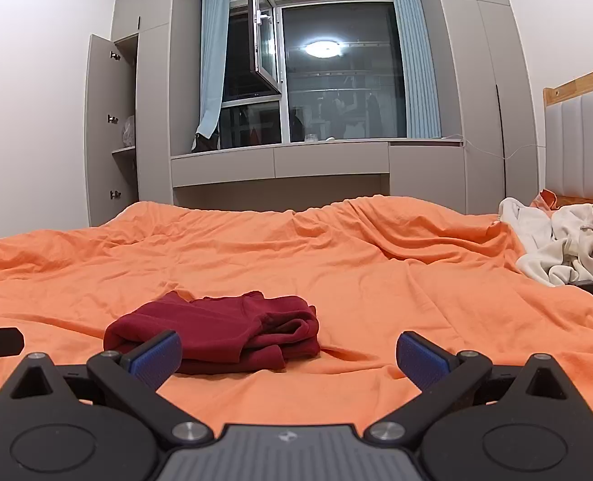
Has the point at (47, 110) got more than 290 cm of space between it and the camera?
No.
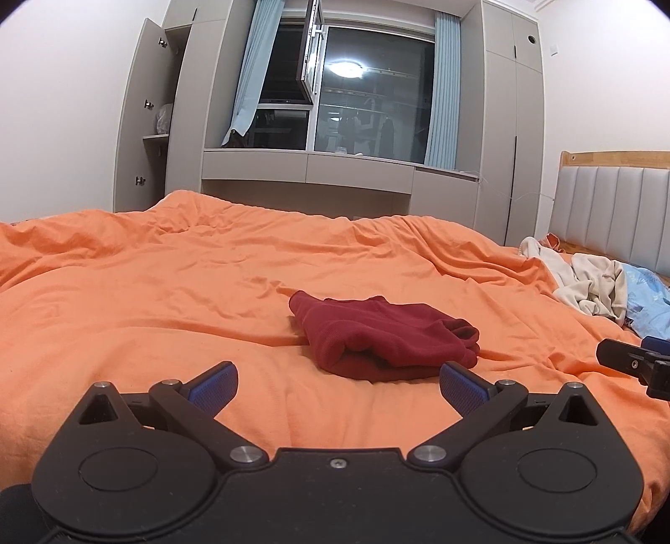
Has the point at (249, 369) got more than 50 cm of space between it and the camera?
No.
